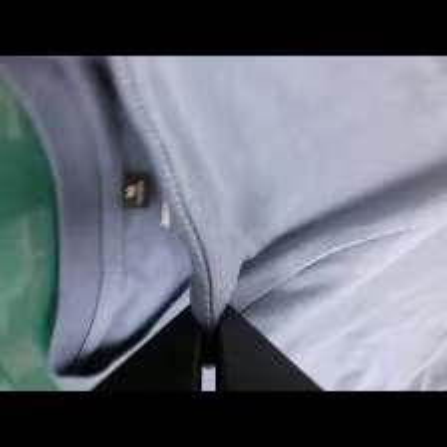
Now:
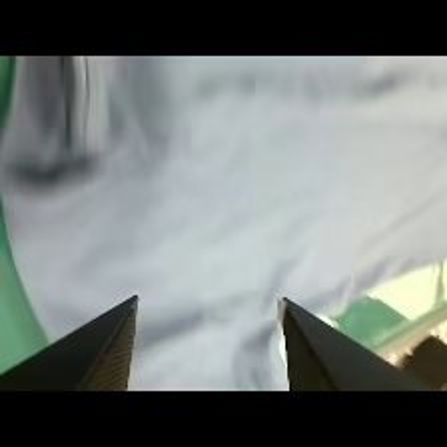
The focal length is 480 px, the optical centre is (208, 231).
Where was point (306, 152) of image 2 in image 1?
[354, 274]
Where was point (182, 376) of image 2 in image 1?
out of view
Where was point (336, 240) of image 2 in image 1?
[401, 346]
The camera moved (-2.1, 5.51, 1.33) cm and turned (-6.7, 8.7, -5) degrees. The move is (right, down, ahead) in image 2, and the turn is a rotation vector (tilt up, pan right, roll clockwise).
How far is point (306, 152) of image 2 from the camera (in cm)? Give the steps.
Match in image 1: (354, 274)
Lens distortion: small
Without the rotation = (354, 274) rotated by (6.7, -8.7, 5) degrees = (275, 226)
Disparity in y = 226 - 152 = 74 px
Pixels from centre = 226 - 231 = -5 px
Depth = (focal length * move down - pixels from centre * move ahead) / disparity = (480 * 5.51 - (-5) * 1.33) / 74 = (2644.8 - (-6.65)) / 74 = 2651.45 / 74 = 35.8 cm
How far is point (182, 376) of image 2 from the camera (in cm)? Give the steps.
Match in image 1: out of view, so can't triangulate
Depth by eye ≈ 40.0 cm
